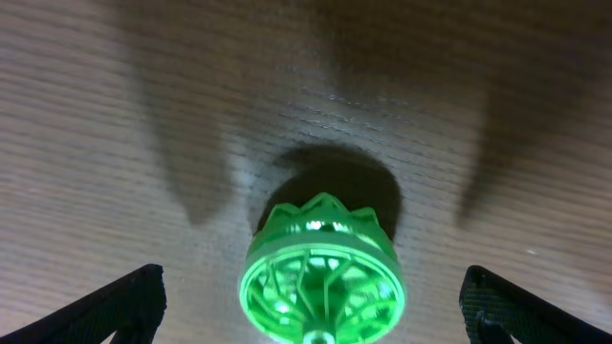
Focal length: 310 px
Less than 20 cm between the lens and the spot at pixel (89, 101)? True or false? True.
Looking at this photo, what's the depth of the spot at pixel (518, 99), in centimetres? About 8.3 cm.
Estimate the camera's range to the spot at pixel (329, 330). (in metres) About 0.081 m.
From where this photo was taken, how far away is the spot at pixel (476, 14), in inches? About 2.9 in.
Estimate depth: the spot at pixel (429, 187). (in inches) About 3.9 in.
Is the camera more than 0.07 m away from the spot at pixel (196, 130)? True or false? True.
